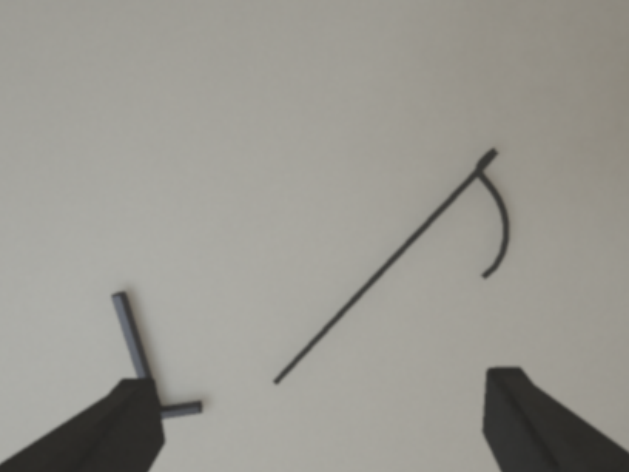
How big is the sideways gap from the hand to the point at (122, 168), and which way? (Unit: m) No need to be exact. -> 0.11 meters left
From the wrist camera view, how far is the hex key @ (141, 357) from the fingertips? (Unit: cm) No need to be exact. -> 19 centimeters
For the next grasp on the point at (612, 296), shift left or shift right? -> right
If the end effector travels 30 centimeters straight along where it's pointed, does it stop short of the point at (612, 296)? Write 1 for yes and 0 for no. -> 0
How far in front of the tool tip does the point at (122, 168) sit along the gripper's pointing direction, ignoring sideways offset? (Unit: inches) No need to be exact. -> 6 inches
